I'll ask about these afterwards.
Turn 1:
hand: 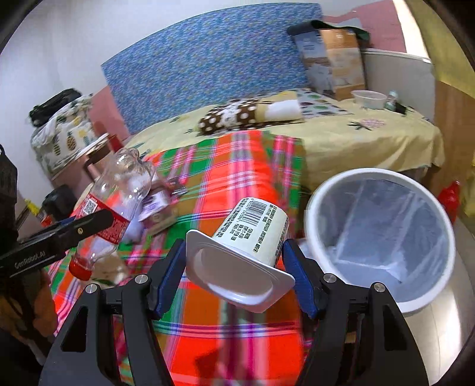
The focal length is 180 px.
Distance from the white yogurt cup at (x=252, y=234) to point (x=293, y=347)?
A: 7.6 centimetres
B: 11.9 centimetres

B

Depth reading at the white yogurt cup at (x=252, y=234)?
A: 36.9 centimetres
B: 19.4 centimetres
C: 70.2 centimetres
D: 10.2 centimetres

D

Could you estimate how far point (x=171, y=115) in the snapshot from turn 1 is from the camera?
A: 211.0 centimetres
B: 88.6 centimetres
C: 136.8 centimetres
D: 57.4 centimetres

C

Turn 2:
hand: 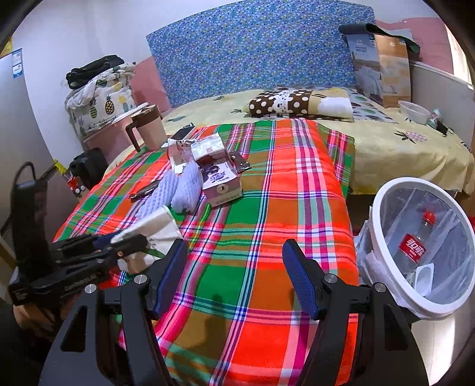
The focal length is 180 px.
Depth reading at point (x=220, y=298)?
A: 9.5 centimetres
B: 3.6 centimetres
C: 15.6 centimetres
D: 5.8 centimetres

C

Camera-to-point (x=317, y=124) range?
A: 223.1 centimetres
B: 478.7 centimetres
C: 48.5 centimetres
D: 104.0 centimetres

C

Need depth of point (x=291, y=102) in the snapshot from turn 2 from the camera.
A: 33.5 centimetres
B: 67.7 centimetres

B

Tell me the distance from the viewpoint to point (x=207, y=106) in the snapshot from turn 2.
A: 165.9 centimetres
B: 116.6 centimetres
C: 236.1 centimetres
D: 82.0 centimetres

B

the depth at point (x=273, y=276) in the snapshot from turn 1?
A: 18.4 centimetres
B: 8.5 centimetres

B

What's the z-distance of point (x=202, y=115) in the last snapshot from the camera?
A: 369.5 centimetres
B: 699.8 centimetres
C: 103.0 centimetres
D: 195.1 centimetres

C

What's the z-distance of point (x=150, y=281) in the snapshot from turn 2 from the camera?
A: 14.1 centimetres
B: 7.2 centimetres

B

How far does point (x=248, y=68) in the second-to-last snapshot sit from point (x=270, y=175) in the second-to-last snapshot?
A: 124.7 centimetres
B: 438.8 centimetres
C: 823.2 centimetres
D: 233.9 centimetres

A

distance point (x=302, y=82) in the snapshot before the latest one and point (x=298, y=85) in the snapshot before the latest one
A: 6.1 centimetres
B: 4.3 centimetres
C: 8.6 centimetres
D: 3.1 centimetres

B

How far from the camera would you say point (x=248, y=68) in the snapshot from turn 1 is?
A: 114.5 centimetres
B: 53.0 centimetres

A

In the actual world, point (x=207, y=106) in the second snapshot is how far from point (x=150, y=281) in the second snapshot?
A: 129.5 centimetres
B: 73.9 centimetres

A

